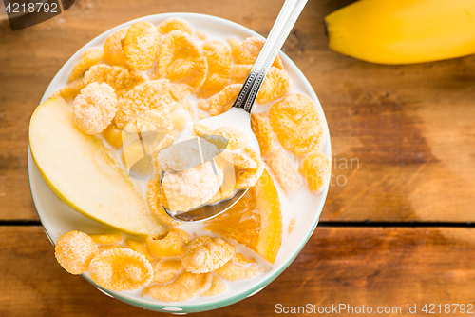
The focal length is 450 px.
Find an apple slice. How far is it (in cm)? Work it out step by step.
Location: (85, 171)
Edges: (32, 115), (143, 233)
Apparent size = sqrt((143 - 32)**2 + (233 - 115)**2) = 162 px
True size ~ 7.3 cm
Depth = focal length * true size / apparent size = 450 * 7.3 / 162 = 20.3 cm
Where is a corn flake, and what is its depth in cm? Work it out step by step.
Location: (180, 287)
Edges: (143, 295), (211, 279)
Apparent size = sqrt((211 - 143)**2 + (295 - 279)**2) = 70 px
True size ~ 3.1 cm
Depth = focal length * true size / apparent size = 450 * 3.1 / 70 = 19.9 cm
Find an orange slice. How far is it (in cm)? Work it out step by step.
Location: (254, 220)
Edges: (243, 244), (271, 178)
Apparent size = sqrt((271 - 243)**2 + (244 - 178)**2) = 72 px
True size ~ 3.3 cm
Depth = focal length * true size / apparent size = 450 * 3.3 / 72 = 20.6 cm
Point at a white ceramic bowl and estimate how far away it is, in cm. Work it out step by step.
Location: (79, 222)
Edges: (42, 102), (307, 239)
Apparent size = sqrt((307 - 42)**2 + (239 - 102)**2) = 298 px
True size ~ 14.2 cm
Depth = focal length * true size / apparent size = 450 * 14.2 / 298 = 21.4 cm
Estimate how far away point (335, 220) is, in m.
0.264
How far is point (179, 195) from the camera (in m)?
0.193
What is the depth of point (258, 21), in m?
0.274
